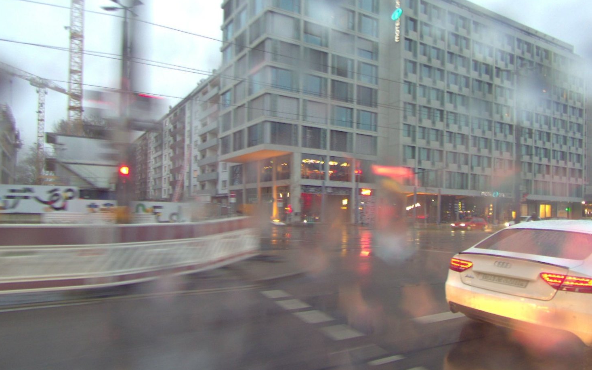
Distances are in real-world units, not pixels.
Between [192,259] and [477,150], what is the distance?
214 ft

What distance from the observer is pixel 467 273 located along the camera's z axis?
4210 mm

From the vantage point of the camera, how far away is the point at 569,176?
79638mm

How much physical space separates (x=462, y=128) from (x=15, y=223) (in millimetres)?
64549

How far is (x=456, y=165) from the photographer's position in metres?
61.2

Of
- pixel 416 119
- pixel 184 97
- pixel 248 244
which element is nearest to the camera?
pixel 184 97

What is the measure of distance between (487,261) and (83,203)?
541 centimetres

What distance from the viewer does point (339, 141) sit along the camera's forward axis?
51656mm

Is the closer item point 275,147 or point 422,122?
point 275,147

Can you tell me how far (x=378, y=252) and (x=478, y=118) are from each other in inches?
2373

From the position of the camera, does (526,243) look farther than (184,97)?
No

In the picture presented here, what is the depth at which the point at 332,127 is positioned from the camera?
169 feet

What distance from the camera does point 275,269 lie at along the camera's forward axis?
824 cm

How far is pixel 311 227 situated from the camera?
138 feet

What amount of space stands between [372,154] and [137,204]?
1980 inches

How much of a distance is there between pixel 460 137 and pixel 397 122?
1362 centimetres

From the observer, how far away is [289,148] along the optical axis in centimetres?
4785

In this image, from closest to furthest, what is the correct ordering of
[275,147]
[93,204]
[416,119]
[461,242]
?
[461,242] < [93,204] < [275,147] < [416,119]

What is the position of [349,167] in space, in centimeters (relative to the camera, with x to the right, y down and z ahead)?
(687, -222, 5277)

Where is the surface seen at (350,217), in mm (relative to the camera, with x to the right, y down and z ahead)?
(6969, 4099, 52272)

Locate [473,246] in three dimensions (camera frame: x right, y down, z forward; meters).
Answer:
(1.87, 0.63, 4.32)

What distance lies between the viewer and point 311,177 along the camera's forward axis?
161 ft

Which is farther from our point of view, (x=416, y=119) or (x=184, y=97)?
(x=416, y=119)
